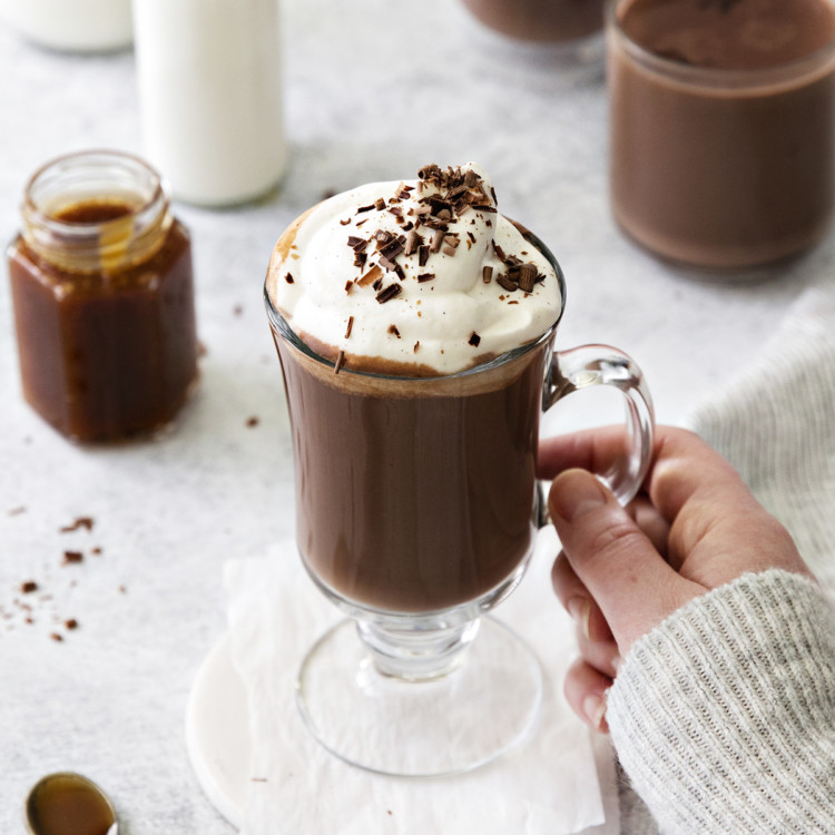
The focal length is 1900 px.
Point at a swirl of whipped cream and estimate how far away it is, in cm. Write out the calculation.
Location: (412, 277)
Edge pixels: (269, 273), (557, 280)
Apparent span = sqrt((557 - 269)**2 + (280 - 273)**2) = 288 px
Actual span ~ 7.2 cm
Distance = focal length * actual span / apparent span = 1900 * 7.2 / 288 = 47.5 cm
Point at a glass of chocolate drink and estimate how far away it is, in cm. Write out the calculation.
Location: (425, 459)
Edge pixels: (421, 775), (430, 165)
Apparent span = sqrt((430 - 421)**2 + (775 - 165)**2) = 610 px
Actual span ~ 15.9 cm
Distance = focal length * actual span / apparent span = 1900 * 15.9 / 610 = 49.5 cm
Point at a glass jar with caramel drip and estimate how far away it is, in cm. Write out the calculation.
Location: (104, 298)
Edge pixels: (90, 151), (115, 439)
Apparent span = sqrt((115 - 90)**2 + (439 - 151)**2) = 289 px
Actual span ~ 9.7 cm
Distance = focal length * actual span / apparent span = 1900 * 9.7 / 289 = 63.8 cm
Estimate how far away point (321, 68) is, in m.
0.853
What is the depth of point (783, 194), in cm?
70.4
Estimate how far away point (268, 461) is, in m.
0.655
